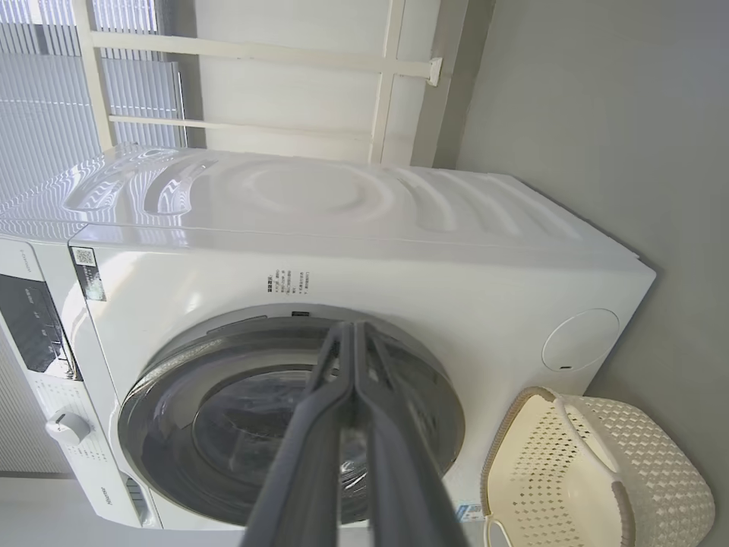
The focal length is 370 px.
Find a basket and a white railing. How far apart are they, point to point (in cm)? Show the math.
Basket: pixel (556, 472), depth ≈ 57.0 cm
White railing: pixel (387, 65), depth ≈ 97.9 cm
Offset across the image ≈ 89.3 cm
Depth offset = 97.9 - 57.0 = 40.9 cm
Total distance = √(offset across the image² + depth offset²) = √(89.3² + 40.9²) = 98.2 cm
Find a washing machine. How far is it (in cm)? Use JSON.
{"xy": [175, 267], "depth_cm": 37.4}
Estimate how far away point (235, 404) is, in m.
0.480
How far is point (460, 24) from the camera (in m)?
0.881
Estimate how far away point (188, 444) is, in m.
0.496
